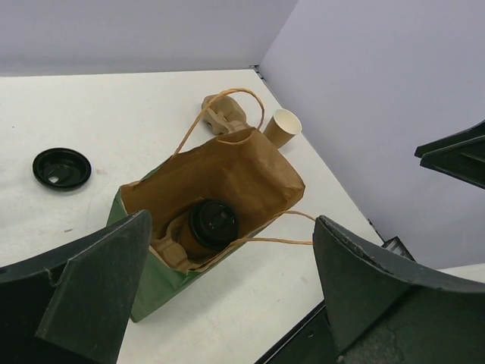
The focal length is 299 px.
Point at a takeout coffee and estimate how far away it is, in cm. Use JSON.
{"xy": [213, 224], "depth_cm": 47.2}
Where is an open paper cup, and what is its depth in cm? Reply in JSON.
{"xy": [282, 126], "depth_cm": 77.6}
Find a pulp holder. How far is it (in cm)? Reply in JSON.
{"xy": [170, 251], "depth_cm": 50.1}
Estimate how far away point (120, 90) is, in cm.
70.2
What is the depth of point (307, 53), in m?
0.932
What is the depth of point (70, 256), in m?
0.087
